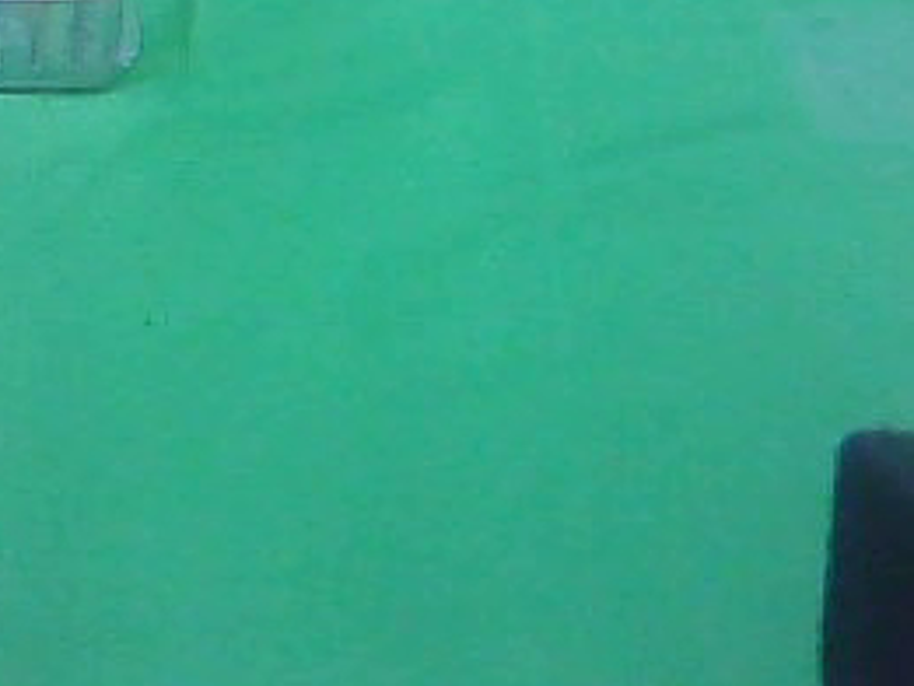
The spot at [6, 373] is 0.0 cm above the table.
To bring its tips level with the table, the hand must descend 24.3 cm.
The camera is 35.6 cm above the table.
